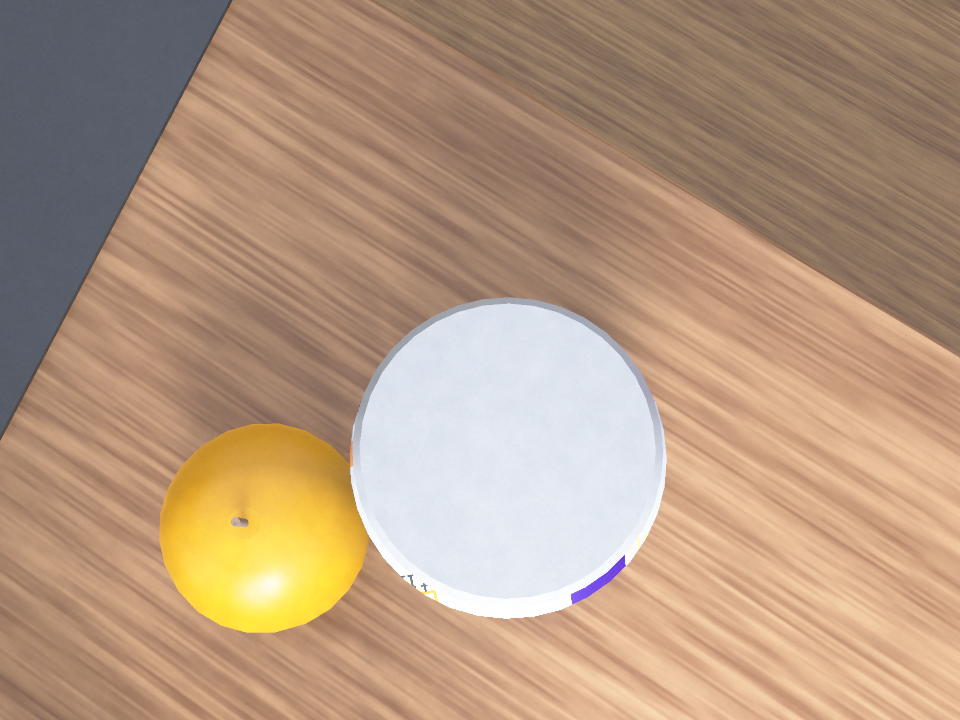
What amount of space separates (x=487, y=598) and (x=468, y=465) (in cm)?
3.0

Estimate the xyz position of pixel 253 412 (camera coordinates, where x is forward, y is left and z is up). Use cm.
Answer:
(37.8, 7.5, -1.7)

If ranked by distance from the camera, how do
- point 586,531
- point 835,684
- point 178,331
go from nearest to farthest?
1. point 586,531
2. point 835,684
3. point 178,331

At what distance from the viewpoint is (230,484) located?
317mm

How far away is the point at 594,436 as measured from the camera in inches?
10.34

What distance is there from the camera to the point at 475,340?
267mm

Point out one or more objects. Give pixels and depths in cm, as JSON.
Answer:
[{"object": "jar", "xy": [508, 458], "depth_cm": 26.2}]

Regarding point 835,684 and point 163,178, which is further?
point 163,178

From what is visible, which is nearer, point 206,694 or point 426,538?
point 426,538

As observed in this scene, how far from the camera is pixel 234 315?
0.384 metres

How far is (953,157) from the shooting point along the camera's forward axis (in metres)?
1.138

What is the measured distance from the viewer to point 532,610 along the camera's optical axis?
0.274 m

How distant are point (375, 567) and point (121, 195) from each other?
15.4 centimetres

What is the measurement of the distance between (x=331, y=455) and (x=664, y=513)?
0.111m

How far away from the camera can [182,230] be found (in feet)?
1.278

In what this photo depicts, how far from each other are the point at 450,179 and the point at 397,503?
16.1 cm

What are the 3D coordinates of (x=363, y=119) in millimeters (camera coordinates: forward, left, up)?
(395, 41, 84)

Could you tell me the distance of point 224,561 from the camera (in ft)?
1.029
